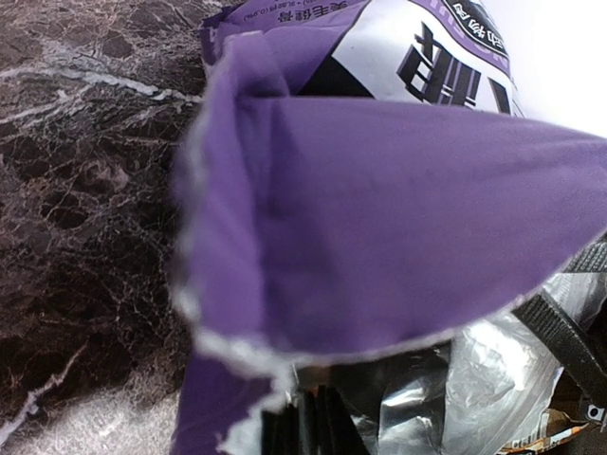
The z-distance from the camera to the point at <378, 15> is 7.4 centimeters.
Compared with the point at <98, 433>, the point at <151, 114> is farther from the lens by 3.8 centimeters.
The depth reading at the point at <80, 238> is 11.2 centimeters.
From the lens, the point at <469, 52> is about 8.5 centimeters away.
